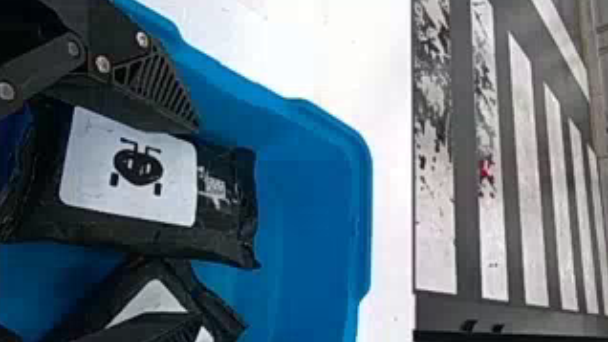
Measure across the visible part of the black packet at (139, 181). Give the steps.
True size ~ 13.3 cm
Edge pixels: (13, 167), (255, 194)
Size in pixels = sqrt((255 - 13)**2 + (194 - 167)**2) = 244 px
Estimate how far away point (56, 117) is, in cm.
18.1
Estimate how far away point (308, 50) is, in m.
0.401
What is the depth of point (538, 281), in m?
3.241
